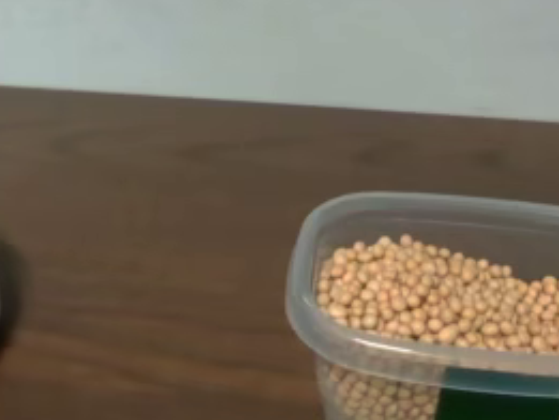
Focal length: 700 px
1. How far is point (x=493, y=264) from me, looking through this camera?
Seen from the camera, point (x=493, y=264) lies at a depth of 31.9 centimeters.
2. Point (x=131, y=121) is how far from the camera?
Point (x=131, y=121) lies at roughly 58.8 centimeters from the camera.
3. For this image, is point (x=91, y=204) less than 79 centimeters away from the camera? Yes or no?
Yes.
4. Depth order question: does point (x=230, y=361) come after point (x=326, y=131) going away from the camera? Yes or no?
No.
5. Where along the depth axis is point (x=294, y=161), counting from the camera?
The estimated depth of point (x=294, y=161) from the camera is 52.5 centimeters.
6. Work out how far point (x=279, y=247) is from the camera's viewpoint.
Measured from the camera, point (x=279, y=247) is 43.1 centimeters away.
